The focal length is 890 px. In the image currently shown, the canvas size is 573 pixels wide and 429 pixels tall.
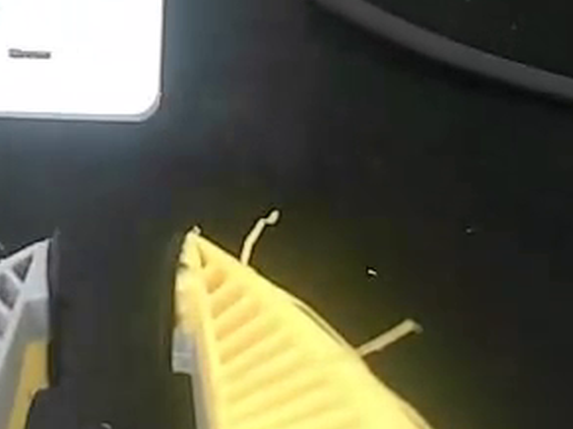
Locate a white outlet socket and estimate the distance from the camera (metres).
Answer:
(4, 18), 0.132 metres

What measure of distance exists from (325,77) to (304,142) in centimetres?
1.2

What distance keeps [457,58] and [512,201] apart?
28 mm

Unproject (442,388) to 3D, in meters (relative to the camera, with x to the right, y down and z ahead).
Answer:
(0.027, 0.031, 0.168)

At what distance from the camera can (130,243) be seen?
0.156 meters

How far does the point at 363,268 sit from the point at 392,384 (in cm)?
2.1

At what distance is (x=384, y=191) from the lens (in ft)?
0.543

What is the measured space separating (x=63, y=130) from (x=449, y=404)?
84 mm

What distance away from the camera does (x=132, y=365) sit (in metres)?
0.157

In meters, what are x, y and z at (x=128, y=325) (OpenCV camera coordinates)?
(-0.027, 0.020, 0.157)

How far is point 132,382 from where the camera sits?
15.7 centimetres

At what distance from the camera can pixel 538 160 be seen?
17.1 centimetres

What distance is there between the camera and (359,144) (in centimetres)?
16.5

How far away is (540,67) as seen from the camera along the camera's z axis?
171mm

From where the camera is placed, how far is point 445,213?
6.61 inches
